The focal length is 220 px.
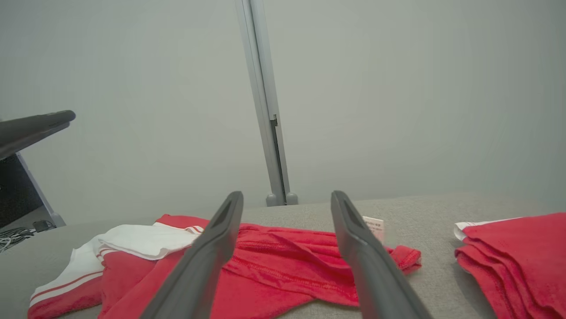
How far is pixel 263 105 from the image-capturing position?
2.102ft

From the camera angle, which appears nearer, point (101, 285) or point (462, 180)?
point (101, 285)

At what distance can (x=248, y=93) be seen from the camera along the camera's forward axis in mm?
629

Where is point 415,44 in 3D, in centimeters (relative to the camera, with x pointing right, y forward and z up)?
(32.7, 53.1, 33.0)

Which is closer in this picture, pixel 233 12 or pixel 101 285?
pixel 101 285

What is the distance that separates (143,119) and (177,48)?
247 millimetres

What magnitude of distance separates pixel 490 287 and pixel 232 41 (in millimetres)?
685

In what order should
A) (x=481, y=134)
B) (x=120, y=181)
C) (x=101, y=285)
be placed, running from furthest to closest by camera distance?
(x=120, y=181) → (x=481, y=134) → (x=101, y=285)

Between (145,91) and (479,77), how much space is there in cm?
92.6

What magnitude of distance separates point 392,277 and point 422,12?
0.681 m

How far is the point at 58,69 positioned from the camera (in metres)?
0.651

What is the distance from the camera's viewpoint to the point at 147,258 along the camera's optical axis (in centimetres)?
26.1

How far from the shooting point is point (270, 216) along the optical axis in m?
0.384

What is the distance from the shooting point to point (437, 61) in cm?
53.8

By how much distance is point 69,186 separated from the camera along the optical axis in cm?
83.0

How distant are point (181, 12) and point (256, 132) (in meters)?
0.368

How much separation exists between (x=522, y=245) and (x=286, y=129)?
1.822 ft

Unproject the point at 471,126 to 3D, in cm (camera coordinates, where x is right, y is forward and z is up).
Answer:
(51.3, 58.3, 14.1)

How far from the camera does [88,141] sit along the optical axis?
74.0cm

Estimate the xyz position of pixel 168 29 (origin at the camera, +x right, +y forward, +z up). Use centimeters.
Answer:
(-31.4, 58.4, 40.6)

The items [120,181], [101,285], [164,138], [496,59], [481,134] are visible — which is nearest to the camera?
[101,285]

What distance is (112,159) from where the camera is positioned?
0.760 m

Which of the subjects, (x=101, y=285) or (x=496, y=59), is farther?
(x=496, y=59)
